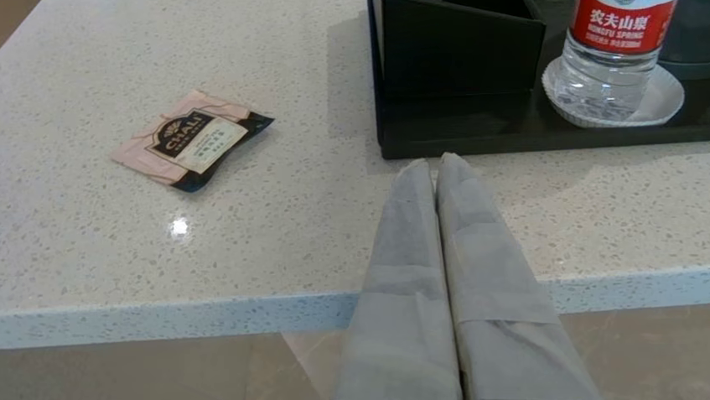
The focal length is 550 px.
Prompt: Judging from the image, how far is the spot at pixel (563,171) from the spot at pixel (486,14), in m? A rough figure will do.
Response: 0.12 metres or so.

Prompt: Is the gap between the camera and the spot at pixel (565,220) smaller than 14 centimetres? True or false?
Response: false

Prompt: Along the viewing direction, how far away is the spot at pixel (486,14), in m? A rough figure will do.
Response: About 0.38 metres.

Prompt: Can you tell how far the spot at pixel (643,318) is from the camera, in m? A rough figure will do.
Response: Close to 1.22 metres.

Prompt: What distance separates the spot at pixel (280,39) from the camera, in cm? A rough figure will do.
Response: Somewhere near 52 centimetres.

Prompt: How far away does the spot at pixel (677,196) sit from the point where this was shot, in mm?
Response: I'd say 348 millimetres.

